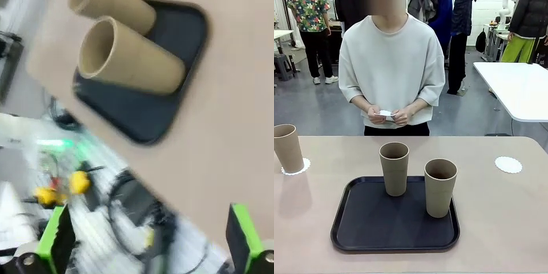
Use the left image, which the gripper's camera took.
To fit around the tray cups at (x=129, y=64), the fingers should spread 3.1 inches.
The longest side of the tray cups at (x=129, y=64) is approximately 6.6 inches.
